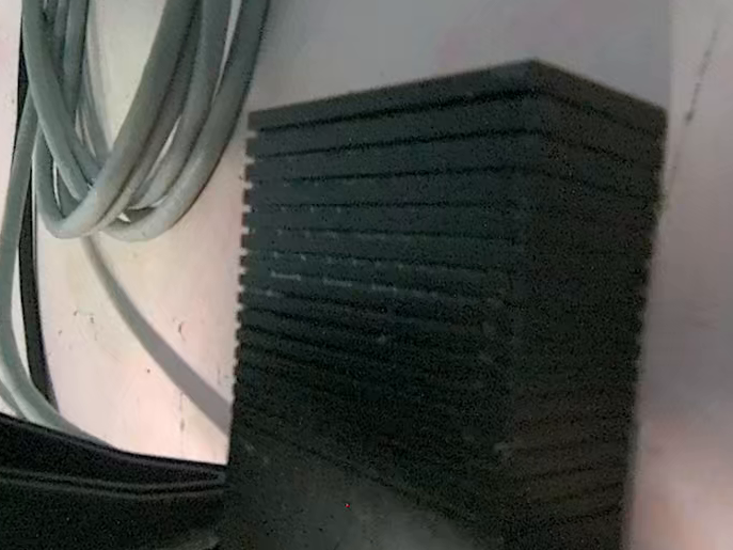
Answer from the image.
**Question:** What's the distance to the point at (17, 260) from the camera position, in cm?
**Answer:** 38.2 cm.

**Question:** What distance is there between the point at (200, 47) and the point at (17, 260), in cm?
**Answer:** 23.6 cm.

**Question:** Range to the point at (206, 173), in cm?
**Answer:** 21.0 cm.

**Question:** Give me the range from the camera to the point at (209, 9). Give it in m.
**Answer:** 0.184 m.

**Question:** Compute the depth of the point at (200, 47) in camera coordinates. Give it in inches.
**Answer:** 7.5 in.

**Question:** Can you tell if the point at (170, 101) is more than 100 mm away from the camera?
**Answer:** Yes.

